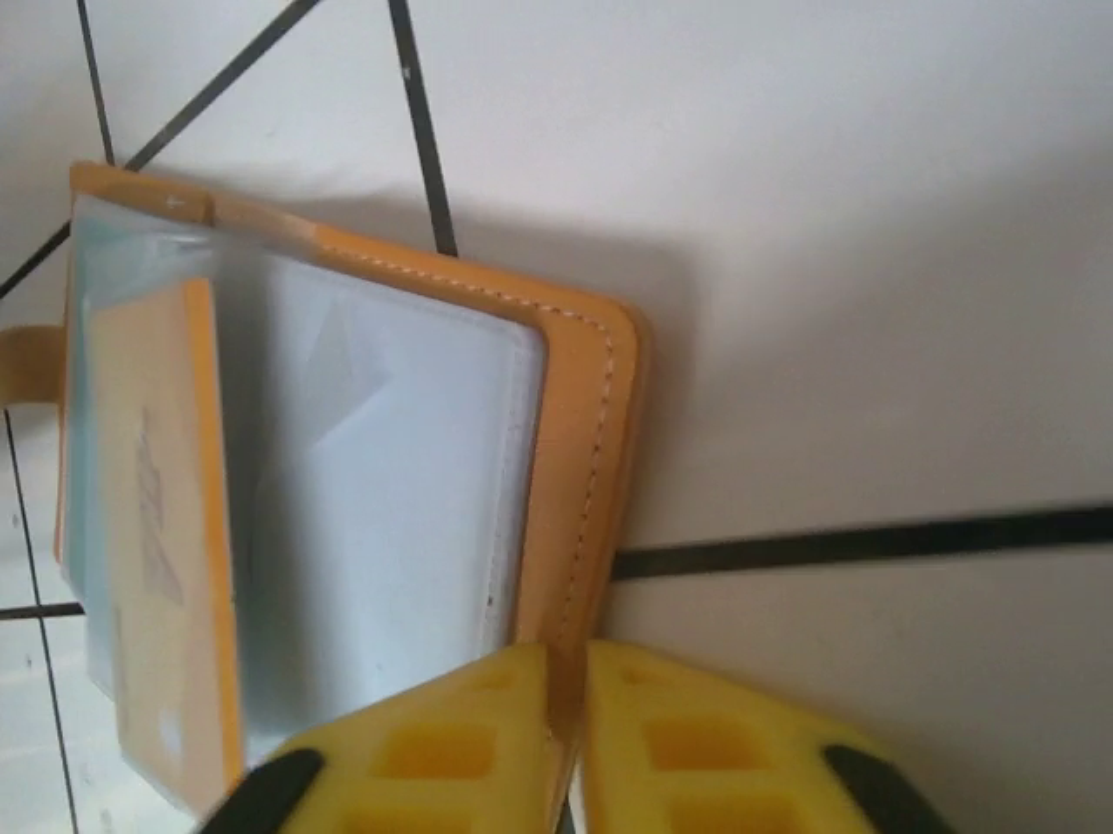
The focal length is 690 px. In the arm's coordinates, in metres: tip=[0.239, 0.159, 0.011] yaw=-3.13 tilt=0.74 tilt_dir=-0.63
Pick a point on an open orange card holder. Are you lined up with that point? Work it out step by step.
Open orange card holder: pixel (346, 487)
Where the gripper would land if lowered vertically: (576, 674)
Gap right in the image: about -0.033 m
Gap up in the image: about 0.025 m
Image right, in the arm's axes = (cos(yaw), sin(yaw)) = (cos(-3.13), sin(-3.13)) = (-1.000, -0.012)
Image up, in the arm's axes = (-sin(yaw), cos(yaw)) = (0.012, -1.000)
Move = gap right * image right + gap up * image up = -0.033 * (-1.000, -0.012) + 0.025 * (0.012, -1.000) = (0.033, -0.025) m
Goal = tip + move = (0.239, 0.159) + (0.033, -0.025) = (0.272, 0.134) m
Length of the move = sqrt(0.033^2 + (-0.025)^2) = 0.041 m
Lined up (within 0.02 m)? 0.041 >= 0.02, so no
